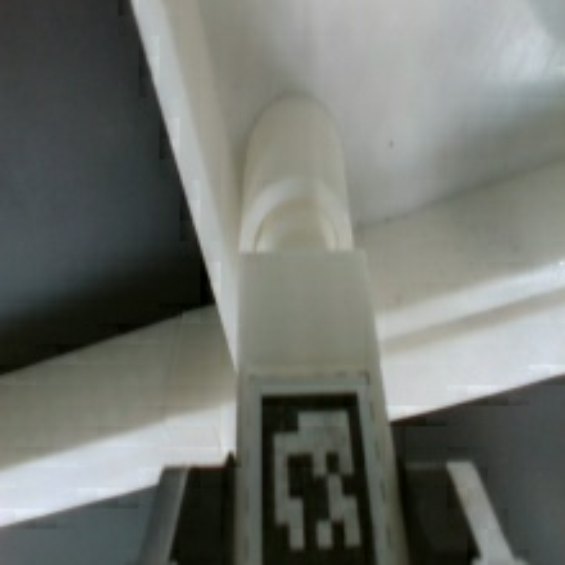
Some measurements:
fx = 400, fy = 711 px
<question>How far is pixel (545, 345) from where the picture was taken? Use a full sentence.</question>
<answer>As far as I can tell, pixel (545, 345) is 13.4 centimetres from the camera.</answer>
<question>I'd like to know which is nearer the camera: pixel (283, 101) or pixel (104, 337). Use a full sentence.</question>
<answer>When pixel (283, 101) and pixel (104, 337) are compared by distance to the camera, the closer is pixel (283, 101).</answer>
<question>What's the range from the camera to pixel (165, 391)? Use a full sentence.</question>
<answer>As far as I can tell, pixel (165, 391) is 15.3 centimetres from the camera.</answer>
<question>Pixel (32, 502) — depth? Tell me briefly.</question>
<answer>The picture puts pixel (32, 502) at a depth of 16.3 centimetres.</answer>
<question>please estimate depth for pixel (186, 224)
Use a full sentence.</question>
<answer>As far as I can tell, pixel (186, 224) is 15.0 centimetres from the camera.</answer>
